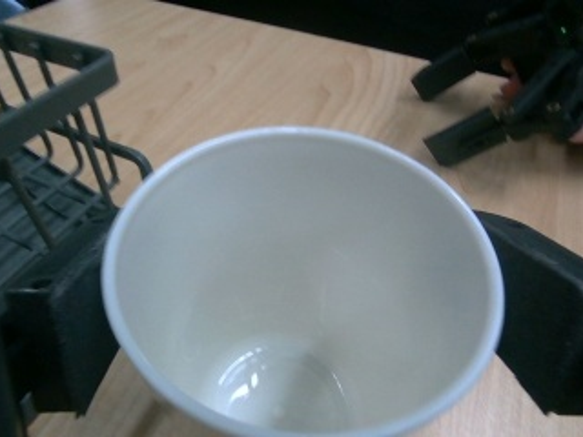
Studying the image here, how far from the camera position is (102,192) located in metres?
0.16

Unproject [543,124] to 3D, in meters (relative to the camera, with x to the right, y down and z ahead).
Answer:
(0.129, -0.048, 0.212)

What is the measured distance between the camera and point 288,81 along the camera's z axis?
1.059ft

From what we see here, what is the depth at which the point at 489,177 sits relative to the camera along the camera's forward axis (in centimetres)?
25.4

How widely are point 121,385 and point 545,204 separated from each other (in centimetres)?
24.4

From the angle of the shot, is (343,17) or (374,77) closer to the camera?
(374,77)

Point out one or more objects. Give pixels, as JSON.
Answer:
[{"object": "white paper cup", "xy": [305, 281]}]

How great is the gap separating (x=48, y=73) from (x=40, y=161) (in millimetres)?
61

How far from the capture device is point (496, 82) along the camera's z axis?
0.34 m

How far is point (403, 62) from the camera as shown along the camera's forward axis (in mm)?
357

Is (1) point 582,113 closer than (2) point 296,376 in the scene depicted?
No

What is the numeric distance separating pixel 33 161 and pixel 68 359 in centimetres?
16.0

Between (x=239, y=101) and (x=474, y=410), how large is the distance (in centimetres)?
24.1

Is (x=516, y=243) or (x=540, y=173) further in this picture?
(x=540, y=173)

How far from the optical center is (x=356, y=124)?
0.934ft

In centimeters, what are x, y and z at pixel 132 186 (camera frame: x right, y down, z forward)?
(-9.4, -1.9, 22.5)

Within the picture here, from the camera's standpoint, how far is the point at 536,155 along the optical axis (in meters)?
0.27

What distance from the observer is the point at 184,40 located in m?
0.36
